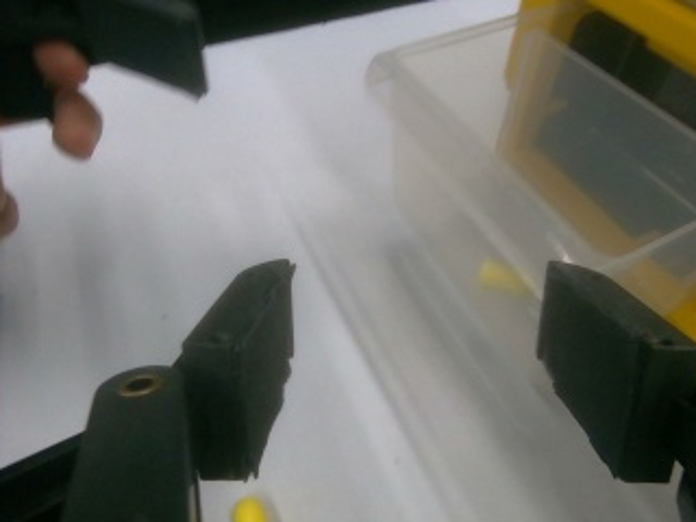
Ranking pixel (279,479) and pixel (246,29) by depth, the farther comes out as pixel (246,29).
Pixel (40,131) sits 319 millimetres from the camera.
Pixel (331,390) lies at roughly 204 millimetres from the camera.
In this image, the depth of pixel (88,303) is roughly 236 millimetres.
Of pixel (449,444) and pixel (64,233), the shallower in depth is pixel (449,444).
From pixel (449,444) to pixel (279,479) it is 68 millimetres.
